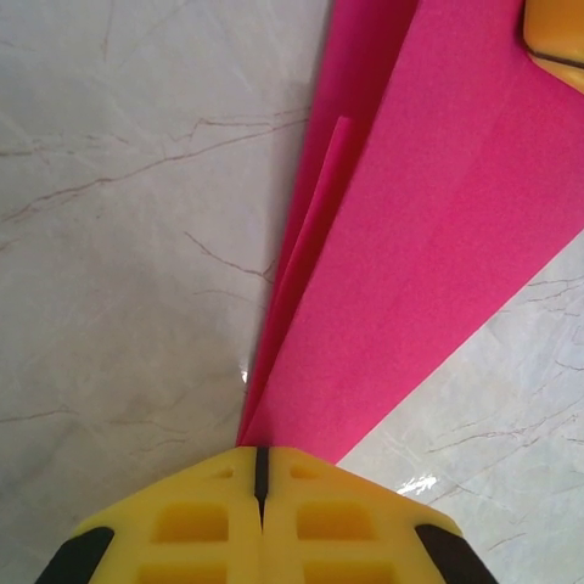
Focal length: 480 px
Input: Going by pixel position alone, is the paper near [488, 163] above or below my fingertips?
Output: Above.
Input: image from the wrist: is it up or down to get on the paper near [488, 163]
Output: Up.
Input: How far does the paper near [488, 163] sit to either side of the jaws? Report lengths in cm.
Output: Right by 4.9 centimetres.
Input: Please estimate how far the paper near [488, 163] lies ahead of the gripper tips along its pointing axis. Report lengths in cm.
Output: About 3.7 centimetres.
